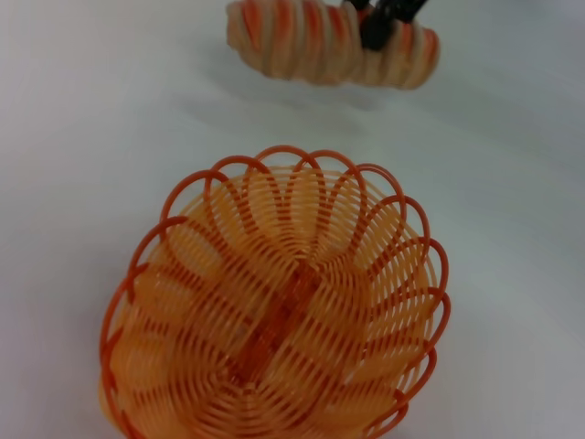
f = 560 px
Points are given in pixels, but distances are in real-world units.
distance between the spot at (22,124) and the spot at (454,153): 28 cm.
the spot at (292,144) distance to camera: 37 cm.
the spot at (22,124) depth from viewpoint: 33 cm.
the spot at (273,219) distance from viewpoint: 29 cm.
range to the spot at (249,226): 29 cm.
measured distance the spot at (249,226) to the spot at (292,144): 10 cm.
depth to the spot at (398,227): 29 cm.
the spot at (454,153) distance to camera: 40 cm.
